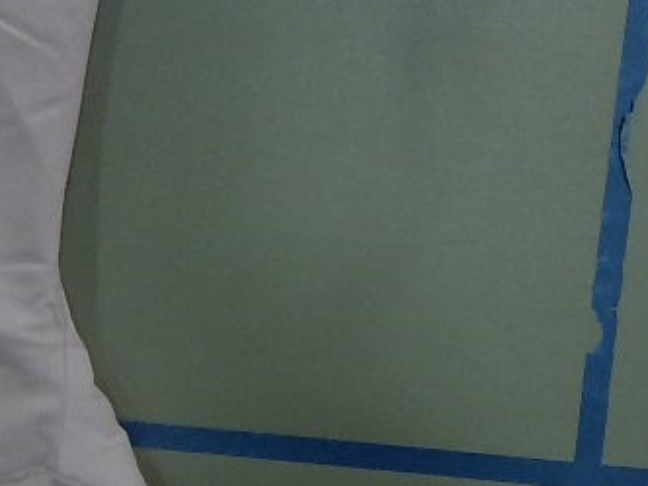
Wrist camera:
Query: Where along the depth axis is pixel <447, 203>, counting from the camera? Round it. Tell me briefly.
Result: Estimated at 32 centimeters.
Query: Estimate, in the real 3D scene, the distance from pixel <447, 203> to pixel <246, 301>. Round it. Tell me briefly.
Result: About 8 centimeters.
Query: How far away does pixel <387, 131> sit from the point where this was shot? Round it. Tell me briefly.
Result: Estimated at 32 centimeters.
Query: Let me know the depth of pixel <246, 301>. Round it. Tell me briefly.
Result: 33 centimeters.
Query: What's the camera depth reading for pixel <486, 473>? Round it. Tell me briefly.
Result: Close to 33 centimeters.
Query: Tell me if pixel <219, 430> is nearer to the camera than 80 centimeters.
Result: Yes.
